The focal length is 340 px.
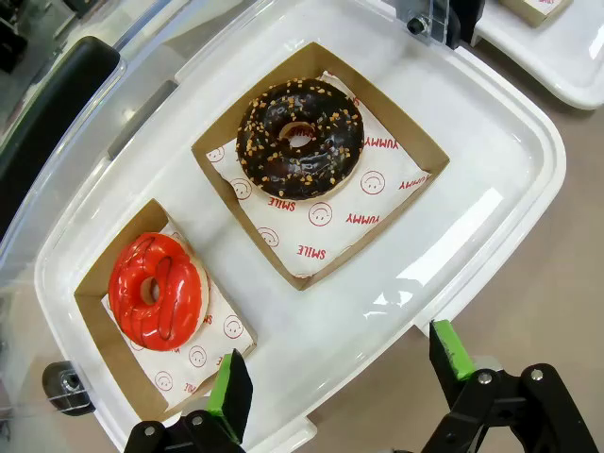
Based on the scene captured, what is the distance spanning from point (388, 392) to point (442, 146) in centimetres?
16.2

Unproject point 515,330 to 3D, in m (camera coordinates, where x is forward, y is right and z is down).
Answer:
(0.187, 0.134, 0.057)

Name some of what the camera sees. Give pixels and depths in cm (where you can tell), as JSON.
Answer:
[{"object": "chocolate donut", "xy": [299, 142], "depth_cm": 22.0}, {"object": "red glazed donut", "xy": [155, 292]}]

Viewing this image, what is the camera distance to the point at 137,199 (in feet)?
0.806

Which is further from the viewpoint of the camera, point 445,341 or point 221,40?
point 221,40

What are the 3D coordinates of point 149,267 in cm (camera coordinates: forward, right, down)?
(22.6, -11.4, 1.7)

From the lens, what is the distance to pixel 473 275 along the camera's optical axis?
18.9 cm

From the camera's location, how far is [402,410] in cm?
19.5

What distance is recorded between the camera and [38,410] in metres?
0.257

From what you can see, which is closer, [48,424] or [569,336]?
[569,336]

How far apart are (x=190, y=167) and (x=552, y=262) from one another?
264mm

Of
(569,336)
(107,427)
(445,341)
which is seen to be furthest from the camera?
(107,427)

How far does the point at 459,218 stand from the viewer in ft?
0.658

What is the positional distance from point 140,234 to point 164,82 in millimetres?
130

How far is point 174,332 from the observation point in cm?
21.6

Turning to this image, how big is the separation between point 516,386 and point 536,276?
136 mm

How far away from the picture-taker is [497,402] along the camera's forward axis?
3.25 inches

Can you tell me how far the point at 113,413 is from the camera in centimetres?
22.9
